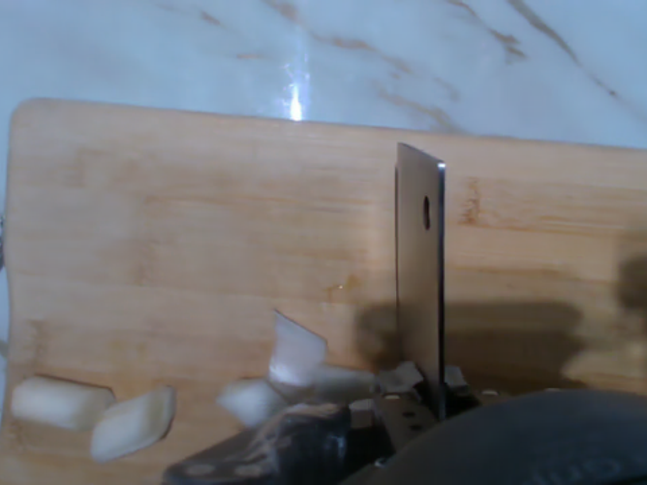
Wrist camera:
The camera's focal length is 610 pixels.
### Quick check: how far is the spot at pixel (12, 241) from the spot at pixel (255, 249)? Give it in cm. Number only.
10.8

### How far is the spot at pixel (638, 231) from the spot at pixel (495, 147)? Give it in cm. Number only.
7.1

### From this vantage point, how far off is the spot at pixel (638, 231)? Give it in cm. Number only.
26.6

